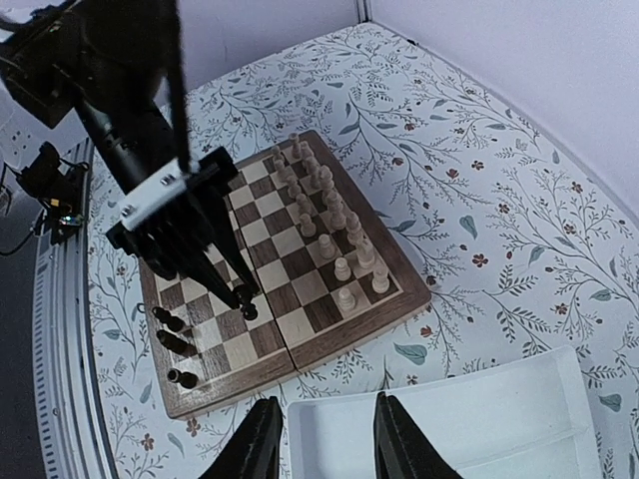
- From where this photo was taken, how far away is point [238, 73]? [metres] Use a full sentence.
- Looking through the camera, point [238, 73] is about 0.653 m away.
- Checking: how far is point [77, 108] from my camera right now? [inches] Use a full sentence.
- The z-distance from the camera to point [77, 108] is 7.6 in.
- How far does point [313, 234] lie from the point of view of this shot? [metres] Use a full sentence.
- In camera coordinates, point [313, 234] has a depth of 0.363 m.
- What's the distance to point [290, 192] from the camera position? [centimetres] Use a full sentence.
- The depth of point [290, 192] is 39.4 cm.
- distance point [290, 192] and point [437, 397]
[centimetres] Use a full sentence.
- distance from point [290, 192] to point [437, 397] is roughly 27.2 cm
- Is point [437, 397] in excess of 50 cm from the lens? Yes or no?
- no
